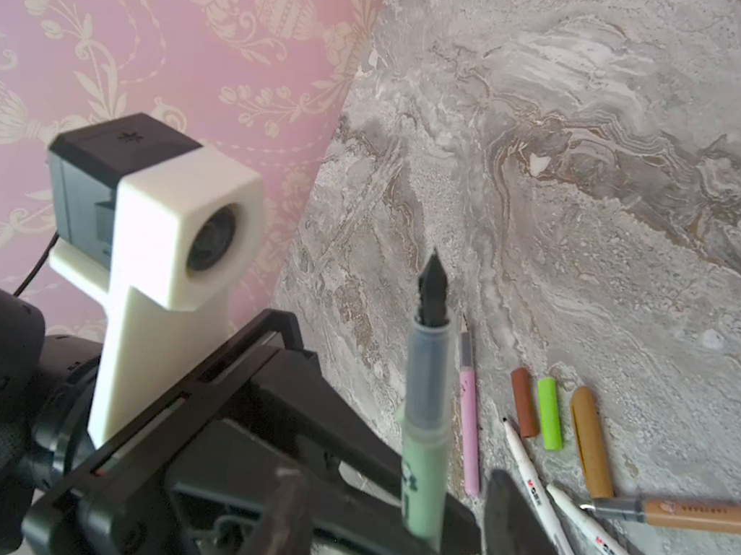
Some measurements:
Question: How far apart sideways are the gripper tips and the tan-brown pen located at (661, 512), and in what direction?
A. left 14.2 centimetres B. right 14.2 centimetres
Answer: B

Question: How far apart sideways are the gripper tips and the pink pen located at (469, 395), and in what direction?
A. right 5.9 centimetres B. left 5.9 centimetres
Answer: A

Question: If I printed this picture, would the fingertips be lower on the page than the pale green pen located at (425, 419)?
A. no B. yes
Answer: B

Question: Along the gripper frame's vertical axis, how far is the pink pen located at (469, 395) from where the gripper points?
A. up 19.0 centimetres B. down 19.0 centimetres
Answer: B

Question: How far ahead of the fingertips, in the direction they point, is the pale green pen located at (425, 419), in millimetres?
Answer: 19 millimetres

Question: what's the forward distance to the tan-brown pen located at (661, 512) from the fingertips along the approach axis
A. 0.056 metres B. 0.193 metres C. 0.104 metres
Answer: C

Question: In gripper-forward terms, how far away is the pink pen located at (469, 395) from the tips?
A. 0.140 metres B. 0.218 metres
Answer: B

